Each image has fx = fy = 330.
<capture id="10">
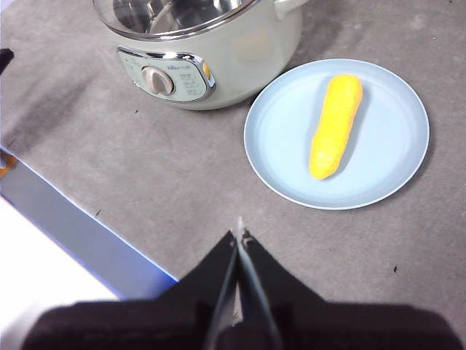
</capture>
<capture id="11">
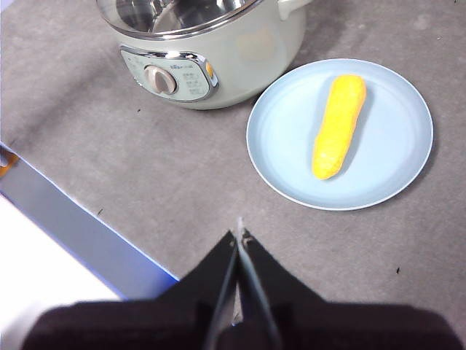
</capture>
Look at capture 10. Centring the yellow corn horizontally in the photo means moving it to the left.
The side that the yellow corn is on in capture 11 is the right.
